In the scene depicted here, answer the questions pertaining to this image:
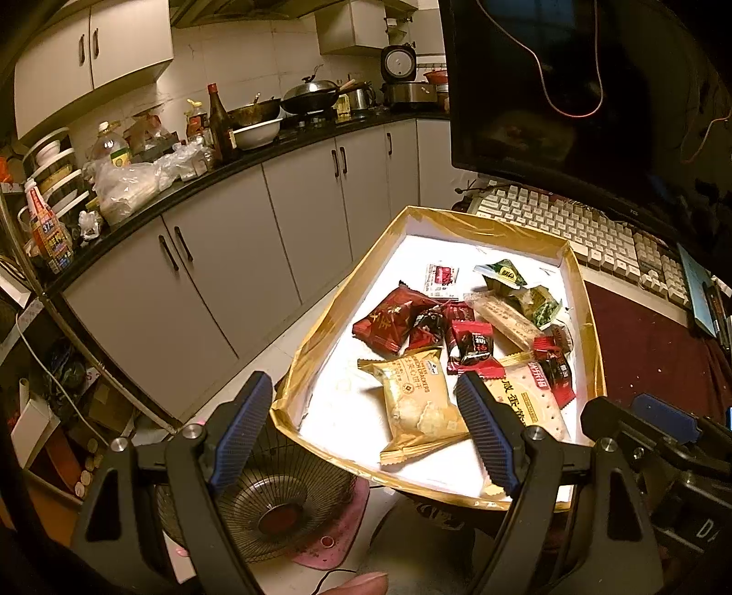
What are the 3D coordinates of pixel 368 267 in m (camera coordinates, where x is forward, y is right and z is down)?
(0.278, 0.005, -0.034)

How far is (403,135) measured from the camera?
4.476 ft

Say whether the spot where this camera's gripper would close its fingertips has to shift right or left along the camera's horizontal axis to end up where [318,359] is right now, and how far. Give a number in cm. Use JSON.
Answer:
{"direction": "left", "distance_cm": 3.5}

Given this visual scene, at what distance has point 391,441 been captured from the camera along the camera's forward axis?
0.160 meters

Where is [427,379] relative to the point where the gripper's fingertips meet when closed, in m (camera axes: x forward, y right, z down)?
(0.046, 0.042, 0.016)

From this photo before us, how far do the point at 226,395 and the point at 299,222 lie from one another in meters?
0.746

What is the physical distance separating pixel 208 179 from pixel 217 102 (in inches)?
9.87

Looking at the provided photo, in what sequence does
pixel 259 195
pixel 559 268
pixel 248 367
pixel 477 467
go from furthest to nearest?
pixel 248 367 → pixel 259 195 → pixel 559 268 → pixel 477 467

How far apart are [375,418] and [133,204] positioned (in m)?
0.796

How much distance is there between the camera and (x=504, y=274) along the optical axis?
0.818ft

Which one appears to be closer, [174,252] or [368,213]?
[174,252]

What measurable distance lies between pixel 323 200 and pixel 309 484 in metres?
1.012

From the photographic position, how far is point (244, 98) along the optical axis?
1.023 meters

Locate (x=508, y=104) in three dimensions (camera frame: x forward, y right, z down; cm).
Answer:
(31.3, 22.6, -30.6)

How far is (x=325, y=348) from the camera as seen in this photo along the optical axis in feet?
0.742

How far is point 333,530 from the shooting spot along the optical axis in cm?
59.5

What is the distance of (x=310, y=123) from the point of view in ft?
3.443

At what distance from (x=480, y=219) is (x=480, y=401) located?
0.964 feet

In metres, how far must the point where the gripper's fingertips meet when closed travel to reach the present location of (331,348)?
0.109

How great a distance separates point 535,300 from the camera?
23.5cm

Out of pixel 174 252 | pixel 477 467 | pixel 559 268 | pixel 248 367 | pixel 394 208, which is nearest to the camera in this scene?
pixel 477 467

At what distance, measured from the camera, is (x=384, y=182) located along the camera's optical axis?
4.574 feet

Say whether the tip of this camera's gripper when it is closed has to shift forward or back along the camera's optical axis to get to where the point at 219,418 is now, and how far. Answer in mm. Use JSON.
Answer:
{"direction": "back", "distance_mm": 55}

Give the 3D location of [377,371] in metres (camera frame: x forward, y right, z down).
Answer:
(0.185, 0.010, 0.046)

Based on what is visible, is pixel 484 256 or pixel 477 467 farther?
pixel 484 256

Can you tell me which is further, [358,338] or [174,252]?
[174,252]

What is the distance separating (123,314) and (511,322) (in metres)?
0.893
